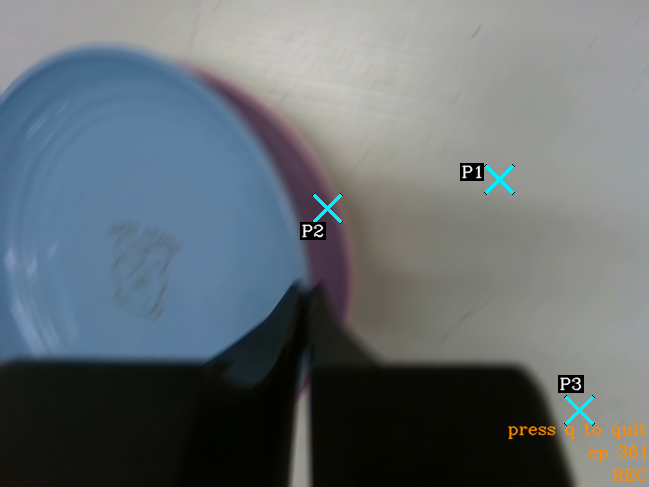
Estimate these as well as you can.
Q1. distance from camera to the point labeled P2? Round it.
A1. 20 centimetres

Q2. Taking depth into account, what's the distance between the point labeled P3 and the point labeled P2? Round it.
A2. 19 centimetres

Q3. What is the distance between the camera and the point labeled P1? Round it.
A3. 21 centimetres

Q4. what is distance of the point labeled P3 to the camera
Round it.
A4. 23 centimetres

